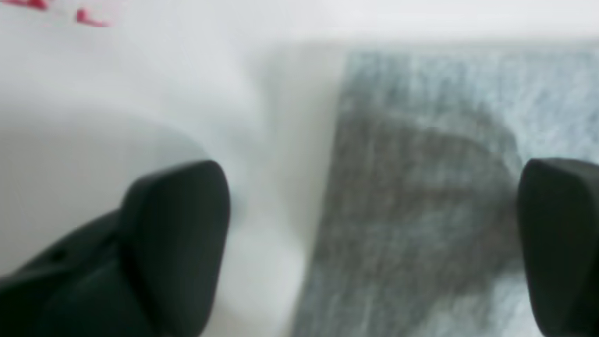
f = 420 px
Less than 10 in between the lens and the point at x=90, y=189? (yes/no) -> yes
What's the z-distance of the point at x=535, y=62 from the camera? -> 5.3 in
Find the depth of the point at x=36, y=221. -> 5.3 in
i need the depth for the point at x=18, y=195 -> 5.3 in
